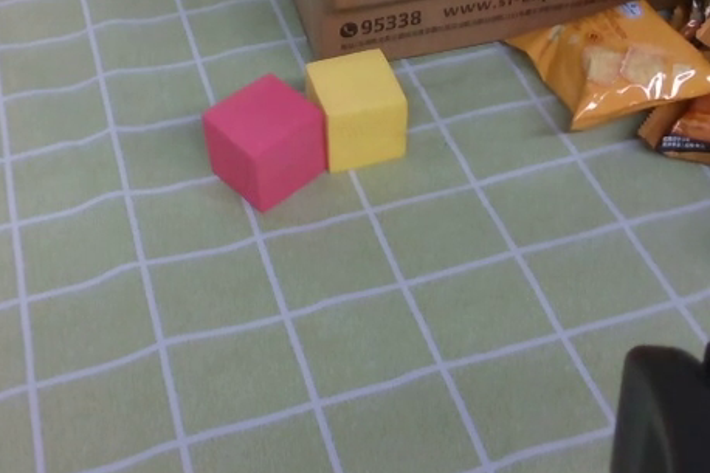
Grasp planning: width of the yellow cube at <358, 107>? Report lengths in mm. roughly 37 millimeters
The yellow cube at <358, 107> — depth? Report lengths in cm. roughly 39.9 centimeters
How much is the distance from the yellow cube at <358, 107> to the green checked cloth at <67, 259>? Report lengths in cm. roughly 13.8 centimeters
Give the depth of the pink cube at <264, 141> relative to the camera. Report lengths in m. roughly 0.386 meters
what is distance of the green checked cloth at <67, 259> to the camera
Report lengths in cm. roughly 39.3 centimeters
